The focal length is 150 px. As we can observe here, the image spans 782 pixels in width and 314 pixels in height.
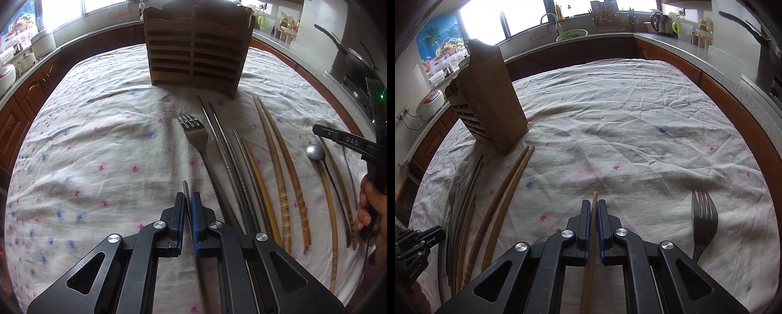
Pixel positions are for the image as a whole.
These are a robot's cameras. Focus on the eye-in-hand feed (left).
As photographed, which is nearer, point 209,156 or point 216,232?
point 216,232

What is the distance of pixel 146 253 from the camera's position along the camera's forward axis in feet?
0.187

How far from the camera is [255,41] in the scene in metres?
0.589

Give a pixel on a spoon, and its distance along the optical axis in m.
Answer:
[314, 152], 0.154 m

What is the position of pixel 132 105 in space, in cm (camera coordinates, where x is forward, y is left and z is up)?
(19.3, 7.6, 7.6)

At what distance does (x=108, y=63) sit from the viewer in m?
0.298

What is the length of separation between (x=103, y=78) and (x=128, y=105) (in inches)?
5.75

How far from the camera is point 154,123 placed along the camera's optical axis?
17.3 cm

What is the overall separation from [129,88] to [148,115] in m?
0.087

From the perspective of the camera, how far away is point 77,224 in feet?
0.343

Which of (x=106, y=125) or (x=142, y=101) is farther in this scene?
(x=142, y=101)

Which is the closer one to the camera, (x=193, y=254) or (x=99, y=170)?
(x=193, y=254)

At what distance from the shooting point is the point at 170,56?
18.0 cm

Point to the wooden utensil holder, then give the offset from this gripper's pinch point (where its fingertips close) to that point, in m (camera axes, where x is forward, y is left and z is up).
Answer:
(197, 46), offset (0.027, -0.015, 0.184)

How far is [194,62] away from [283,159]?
176mm

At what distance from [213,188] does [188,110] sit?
0.361 feet

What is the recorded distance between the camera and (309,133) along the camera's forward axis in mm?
187

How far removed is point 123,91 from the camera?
21.3 centimetres

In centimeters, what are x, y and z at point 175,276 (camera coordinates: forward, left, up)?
(9.1, 0.9, -9.3)

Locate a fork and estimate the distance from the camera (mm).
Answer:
(197, 138), 153 mm

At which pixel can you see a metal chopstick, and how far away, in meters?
(185,187), 0.133 meters
